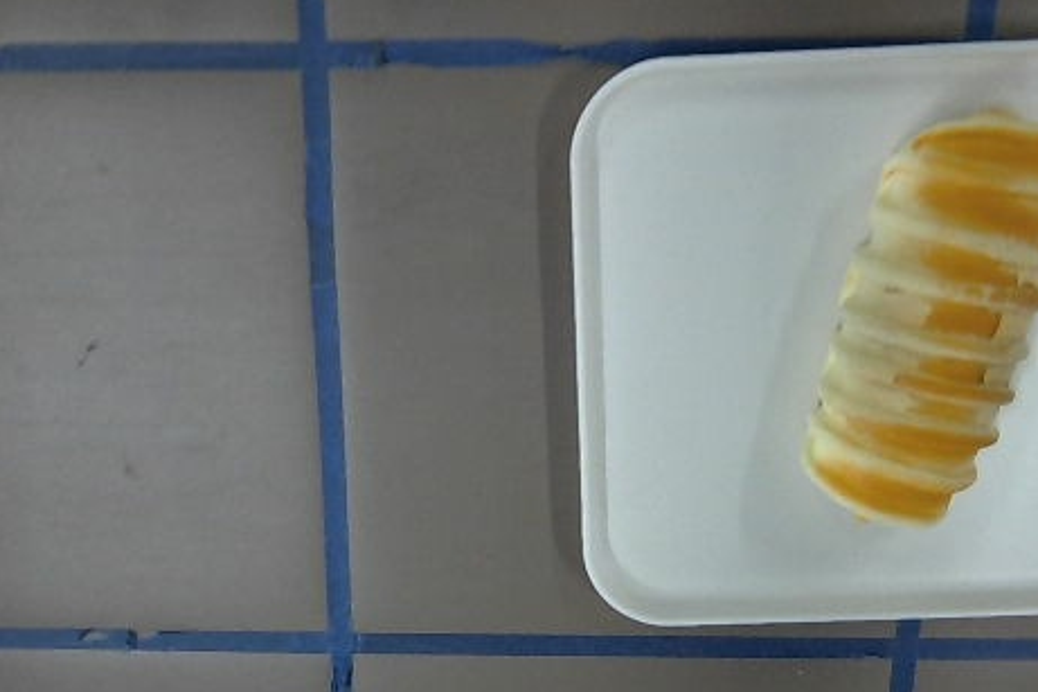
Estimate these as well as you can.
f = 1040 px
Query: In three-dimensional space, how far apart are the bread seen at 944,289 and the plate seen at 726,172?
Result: 8.7 cm.
